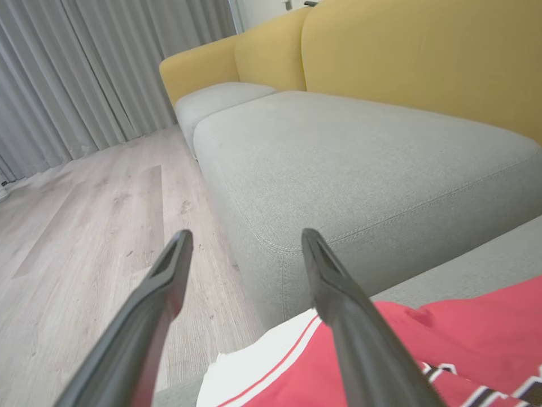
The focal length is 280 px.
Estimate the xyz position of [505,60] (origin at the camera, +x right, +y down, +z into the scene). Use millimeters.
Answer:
(462, -283, 574)

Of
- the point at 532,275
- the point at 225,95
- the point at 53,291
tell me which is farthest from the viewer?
the point at 225,95

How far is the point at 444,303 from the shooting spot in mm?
231

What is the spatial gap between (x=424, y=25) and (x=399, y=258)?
0.628 metres

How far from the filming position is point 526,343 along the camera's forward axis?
18.5 cm

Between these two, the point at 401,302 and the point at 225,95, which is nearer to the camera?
the point at 401,302

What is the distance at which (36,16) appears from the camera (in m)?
2.358

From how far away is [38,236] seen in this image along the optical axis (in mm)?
1409

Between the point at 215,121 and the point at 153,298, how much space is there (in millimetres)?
1110

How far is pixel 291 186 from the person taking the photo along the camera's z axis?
505 mm

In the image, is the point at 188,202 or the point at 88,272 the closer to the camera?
the point at 88,272

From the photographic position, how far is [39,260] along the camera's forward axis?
1.168m

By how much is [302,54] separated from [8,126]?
3.137 m

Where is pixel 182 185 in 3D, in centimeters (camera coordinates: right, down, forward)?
(-51.8, -10.7, 157.2)

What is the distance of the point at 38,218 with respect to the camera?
1636 millimetres

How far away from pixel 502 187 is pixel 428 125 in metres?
0.205

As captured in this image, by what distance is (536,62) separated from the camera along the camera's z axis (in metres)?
0.528

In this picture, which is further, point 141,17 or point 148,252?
point 141,17

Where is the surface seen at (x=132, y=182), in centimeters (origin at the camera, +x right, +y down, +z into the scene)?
(-93.7, -14.2, 180.0)

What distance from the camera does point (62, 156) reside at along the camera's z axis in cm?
287.1

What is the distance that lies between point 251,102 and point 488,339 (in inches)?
46.22

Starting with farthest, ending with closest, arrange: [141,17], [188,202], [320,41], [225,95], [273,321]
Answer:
[141,17], [225,95], [188,202], [320,41], [273,321]

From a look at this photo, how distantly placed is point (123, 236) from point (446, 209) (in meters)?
1.221
